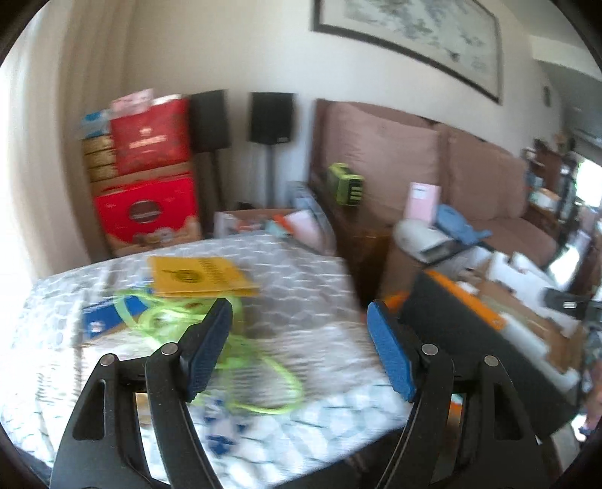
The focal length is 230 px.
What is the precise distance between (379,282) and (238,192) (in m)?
0.803

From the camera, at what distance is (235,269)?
0.317m

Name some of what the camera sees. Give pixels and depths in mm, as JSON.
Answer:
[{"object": "yellow booklet", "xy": [199, 276], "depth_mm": 270}, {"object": "blue packet", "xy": [109, 320], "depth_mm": 224}, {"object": "grey honeycomb-patterned cloth", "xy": [301, 285], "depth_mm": 333}]

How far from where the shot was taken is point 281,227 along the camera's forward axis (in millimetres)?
774

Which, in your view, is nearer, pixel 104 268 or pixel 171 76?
pixel 104 268

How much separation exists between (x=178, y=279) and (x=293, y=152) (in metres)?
0.987

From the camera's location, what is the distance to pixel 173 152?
61.2cm

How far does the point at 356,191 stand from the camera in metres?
0.619

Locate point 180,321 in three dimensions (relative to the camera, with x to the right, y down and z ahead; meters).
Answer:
(-0.119, 0.080, 0.202)

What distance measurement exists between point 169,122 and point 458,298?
802 millimetres

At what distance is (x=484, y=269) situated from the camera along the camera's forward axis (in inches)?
12.59

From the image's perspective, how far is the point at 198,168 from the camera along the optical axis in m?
0.866

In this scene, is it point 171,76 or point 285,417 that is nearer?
point 285,417

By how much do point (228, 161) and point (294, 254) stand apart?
2.609ft

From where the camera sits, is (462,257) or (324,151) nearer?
(462,257)

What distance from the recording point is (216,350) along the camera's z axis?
0.265ft

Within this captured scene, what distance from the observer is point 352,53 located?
86.9 centimetres

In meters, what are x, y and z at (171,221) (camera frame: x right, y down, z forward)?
(-0.393, -0.064, 0.634)
